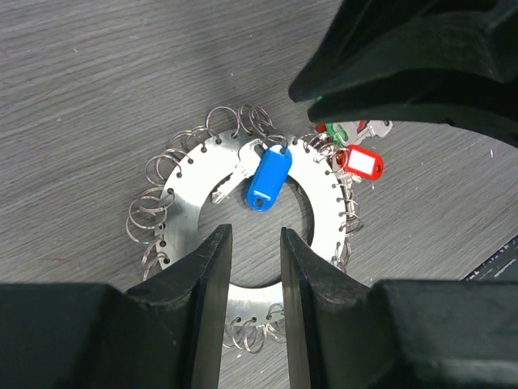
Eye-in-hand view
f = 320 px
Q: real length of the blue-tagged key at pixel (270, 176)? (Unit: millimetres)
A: 47 mm
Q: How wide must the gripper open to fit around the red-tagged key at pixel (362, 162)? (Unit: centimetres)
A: 2.2 cm
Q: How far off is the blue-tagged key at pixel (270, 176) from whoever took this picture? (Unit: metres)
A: 0.217 m
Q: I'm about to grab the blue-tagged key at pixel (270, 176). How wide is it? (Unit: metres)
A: 0.021 m
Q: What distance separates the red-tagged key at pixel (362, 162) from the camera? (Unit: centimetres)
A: 25.6 cm
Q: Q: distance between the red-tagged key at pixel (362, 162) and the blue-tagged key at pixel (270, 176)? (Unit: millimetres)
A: 86 mm
